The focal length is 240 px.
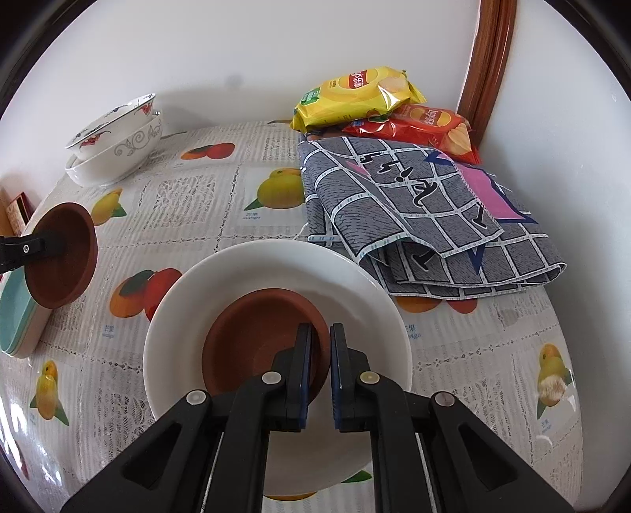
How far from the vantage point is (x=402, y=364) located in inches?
3.81

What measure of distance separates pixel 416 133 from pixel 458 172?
9.9 centimetres

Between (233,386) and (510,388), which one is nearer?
(233,386)

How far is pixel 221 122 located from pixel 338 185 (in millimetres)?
370

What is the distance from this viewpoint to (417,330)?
0.17 meters

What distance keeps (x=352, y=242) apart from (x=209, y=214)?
16.2 cm

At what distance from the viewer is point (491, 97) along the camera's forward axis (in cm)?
31.1

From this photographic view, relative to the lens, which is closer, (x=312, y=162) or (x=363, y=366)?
(x=363, y=366)

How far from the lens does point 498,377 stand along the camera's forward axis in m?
0.14

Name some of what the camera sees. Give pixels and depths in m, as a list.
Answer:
- white bowl [276, 272]: 0.133 m

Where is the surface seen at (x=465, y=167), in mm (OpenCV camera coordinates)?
(171, -120, 233)

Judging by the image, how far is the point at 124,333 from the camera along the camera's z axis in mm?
144

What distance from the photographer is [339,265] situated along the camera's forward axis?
0.411 feet

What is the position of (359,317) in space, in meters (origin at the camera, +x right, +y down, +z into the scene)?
(0.020, 0.025, 0.124)

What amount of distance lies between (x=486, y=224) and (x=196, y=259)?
27.4cm

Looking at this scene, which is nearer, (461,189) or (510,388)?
(510,388)

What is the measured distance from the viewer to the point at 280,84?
343 mm

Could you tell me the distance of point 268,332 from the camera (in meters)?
0.13
